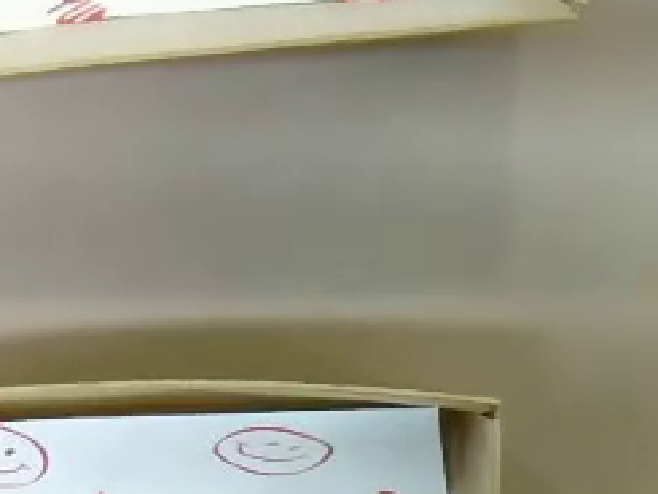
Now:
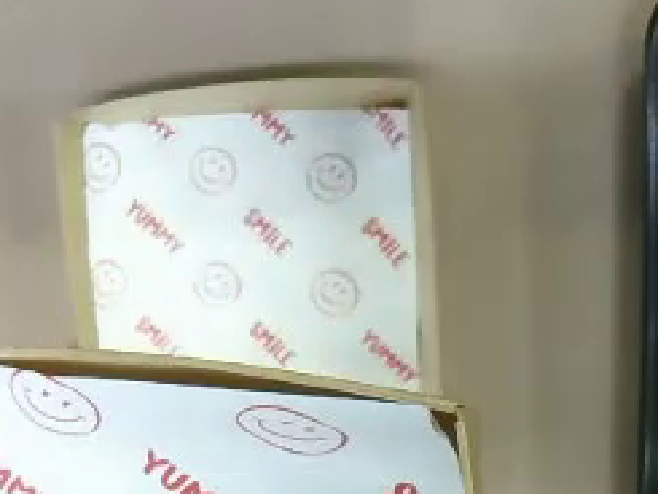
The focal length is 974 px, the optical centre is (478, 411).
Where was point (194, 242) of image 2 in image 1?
out of view
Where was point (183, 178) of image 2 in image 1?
out of view
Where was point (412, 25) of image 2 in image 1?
out of view
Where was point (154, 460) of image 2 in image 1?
moved
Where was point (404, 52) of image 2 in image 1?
out of view
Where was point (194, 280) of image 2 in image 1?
out of view
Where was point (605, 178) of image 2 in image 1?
out of view
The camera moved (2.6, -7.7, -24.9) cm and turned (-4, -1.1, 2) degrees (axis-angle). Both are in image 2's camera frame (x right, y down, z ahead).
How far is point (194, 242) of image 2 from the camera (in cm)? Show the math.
Match in image 1: out of view, so can't triangulate
Depth ≈ 35.1 cm
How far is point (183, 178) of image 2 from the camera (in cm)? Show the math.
Match in image 1: out of view, so can't triangulate
Depth ≈ 34.2 cm
